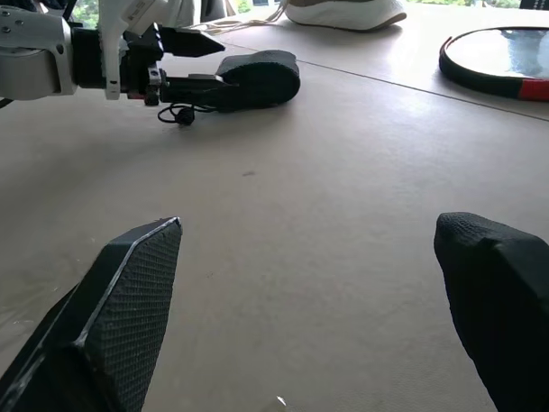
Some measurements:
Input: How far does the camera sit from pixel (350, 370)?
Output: Roughly 5.4 inches.
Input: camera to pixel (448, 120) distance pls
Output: Roughly 11.8 inches.
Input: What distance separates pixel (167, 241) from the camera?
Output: Roughly 3.5 inches.
